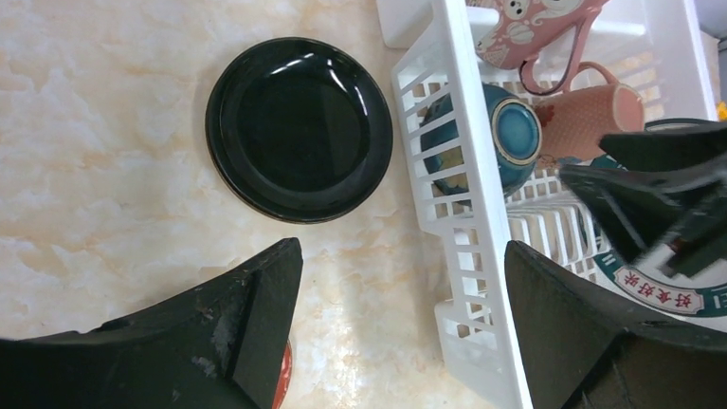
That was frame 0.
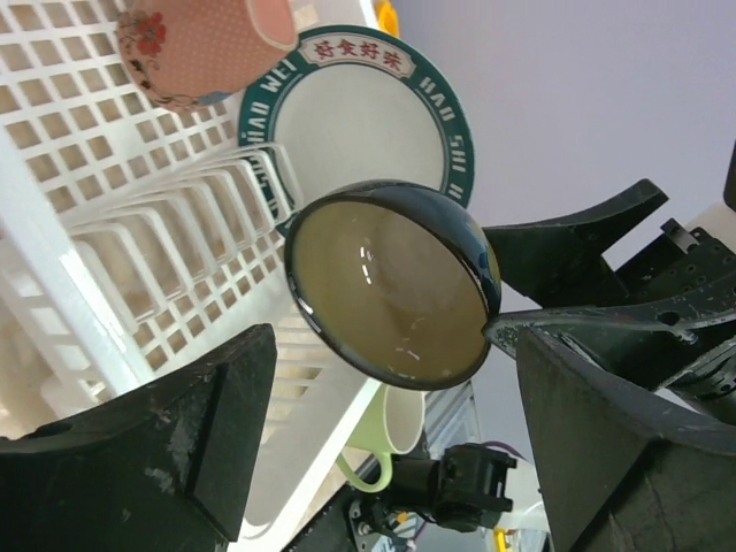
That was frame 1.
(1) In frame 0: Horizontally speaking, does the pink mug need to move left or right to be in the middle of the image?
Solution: left
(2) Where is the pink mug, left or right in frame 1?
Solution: left
